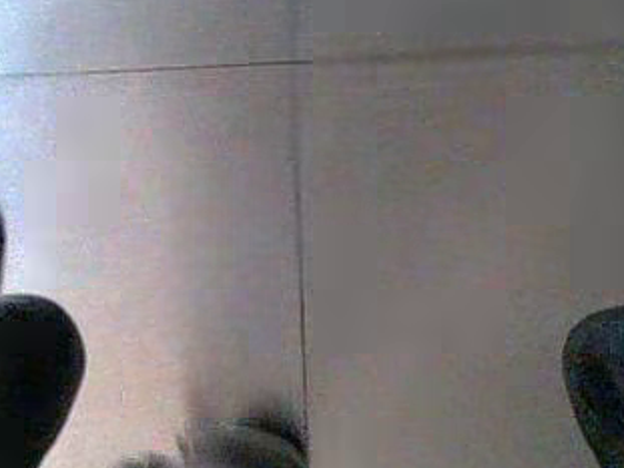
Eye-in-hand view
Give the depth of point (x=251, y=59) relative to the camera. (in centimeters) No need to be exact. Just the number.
63

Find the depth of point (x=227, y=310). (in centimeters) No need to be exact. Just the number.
60

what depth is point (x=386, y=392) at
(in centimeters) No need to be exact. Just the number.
60

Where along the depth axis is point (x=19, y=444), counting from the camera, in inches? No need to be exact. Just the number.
3

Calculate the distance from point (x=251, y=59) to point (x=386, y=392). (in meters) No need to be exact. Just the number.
0.27

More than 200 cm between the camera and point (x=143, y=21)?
No.

